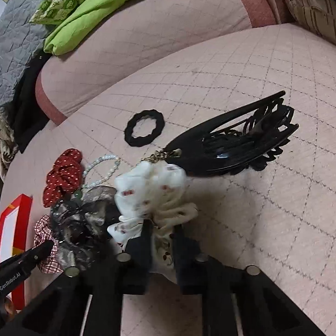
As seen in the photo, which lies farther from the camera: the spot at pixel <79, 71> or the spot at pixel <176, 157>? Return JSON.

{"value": "spot at pixel <79, 71>"}

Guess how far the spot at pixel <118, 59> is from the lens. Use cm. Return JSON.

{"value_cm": 35.8}

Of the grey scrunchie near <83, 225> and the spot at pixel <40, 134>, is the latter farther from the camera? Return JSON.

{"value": true}

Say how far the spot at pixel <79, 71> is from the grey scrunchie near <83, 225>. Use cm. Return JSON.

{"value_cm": 43.7}

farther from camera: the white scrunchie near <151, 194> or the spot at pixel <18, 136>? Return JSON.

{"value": "spot at pixel <18, 136>"}

